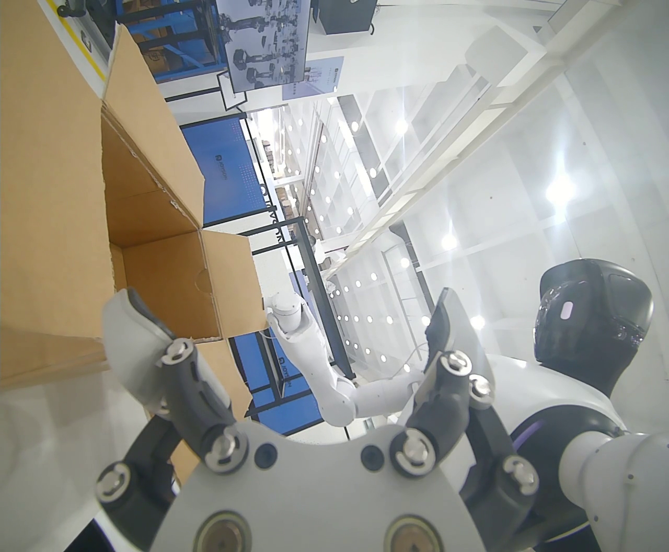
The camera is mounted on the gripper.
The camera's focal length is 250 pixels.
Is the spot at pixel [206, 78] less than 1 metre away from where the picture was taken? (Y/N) N
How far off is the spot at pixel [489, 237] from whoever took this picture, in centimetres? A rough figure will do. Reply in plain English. The z-distance from the camera to the spot at pixel [489, 237] is 508 centimetres.
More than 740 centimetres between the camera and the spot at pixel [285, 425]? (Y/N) N
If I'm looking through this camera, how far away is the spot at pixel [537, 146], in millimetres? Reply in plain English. In camera coordinates, the spot at pixel [537, 146] has a depth of 4301 millimetres.
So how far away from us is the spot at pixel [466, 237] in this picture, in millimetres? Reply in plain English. The z-distance from the camera to the spot at pixel [466, 237] is 5372 millimetres.
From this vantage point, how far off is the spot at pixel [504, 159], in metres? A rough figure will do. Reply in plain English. The spot at pixel [504, 159] lies at roughly 4.70 metres from the camera.
